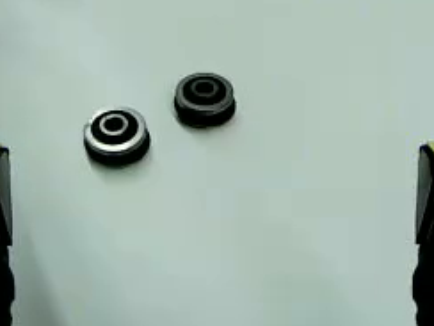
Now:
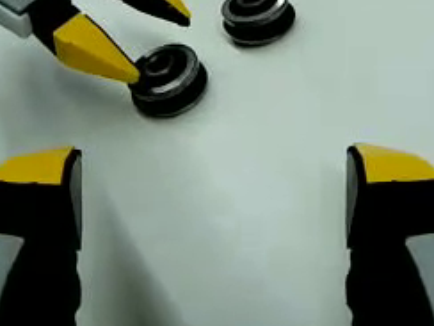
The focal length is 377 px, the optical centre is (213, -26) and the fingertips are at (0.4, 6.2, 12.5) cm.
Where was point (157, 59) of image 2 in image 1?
[113, 118]
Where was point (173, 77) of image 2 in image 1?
[123, 140]
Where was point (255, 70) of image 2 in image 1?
[191, 150]
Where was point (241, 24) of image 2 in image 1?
[189, 109]
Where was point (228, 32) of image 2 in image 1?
[176, 109]
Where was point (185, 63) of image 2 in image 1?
[136, 130]
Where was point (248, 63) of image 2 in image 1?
[187, 142]
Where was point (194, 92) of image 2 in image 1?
[136, 156]
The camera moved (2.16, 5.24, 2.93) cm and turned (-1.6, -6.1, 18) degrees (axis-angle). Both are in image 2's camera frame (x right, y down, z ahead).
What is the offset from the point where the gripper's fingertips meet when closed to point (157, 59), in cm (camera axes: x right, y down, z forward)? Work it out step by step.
In image 1: (113, 118)
Lens distortion: too large to triangulate
Depth by eye ≈ 20.8 cm
Right of the camera ≈ -3.2 cm
Down from the camera ≈ 4.8 cm
Offset = (right, down, depth) - fingertips = (-3.2, 4.8, 20.8) - (0.4, 6.2, 12.5) = (-3.6, -1.4, 8.3) cm
If I closed now, would that point be between the fingertips? no
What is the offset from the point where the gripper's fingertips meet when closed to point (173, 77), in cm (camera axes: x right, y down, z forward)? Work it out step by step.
In image 1: (123, 140)
Lens distortion: too large to triangulate
Depth by eye ≈ 19.1 cm
Right of the camera ≈ -2.1 cm
Down from the camera ≈ 5.4 cm
Offset = (right, down, depth) - fingertips = (-2.1, 5.4, 19.1) - (0.4, 6.2, 12.5) = (-2.5, -0.8, 6.6) cm
If I closed now, would that point be between the fingertips? no
